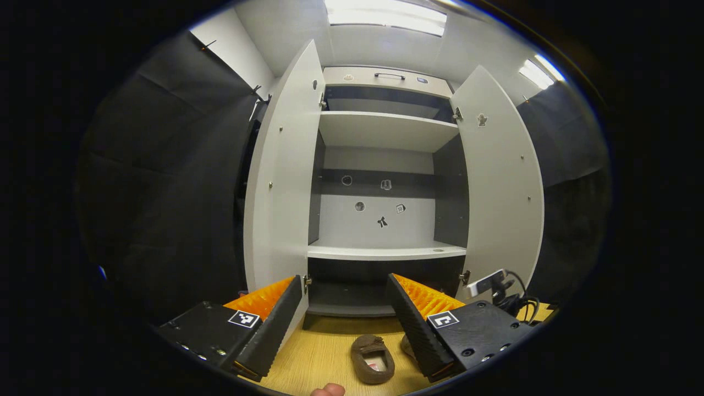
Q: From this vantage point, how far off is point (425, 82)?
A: 48.8 centimetres
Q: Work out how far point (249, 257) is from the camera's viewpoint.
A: 17.1 centimetres
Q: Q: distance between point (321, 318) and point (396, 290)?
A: 55.8 centimetres
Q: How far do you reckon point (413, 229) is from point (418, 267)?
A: 18.9 centimetres
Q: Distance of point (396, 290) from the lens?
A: 11.8 centimetres
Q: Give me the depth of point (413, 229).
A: 73.2 centimetres
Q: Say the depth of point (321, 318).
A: 48.5 centimetres
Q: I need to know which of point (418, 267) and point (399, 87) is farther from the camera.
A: point (418, 267)
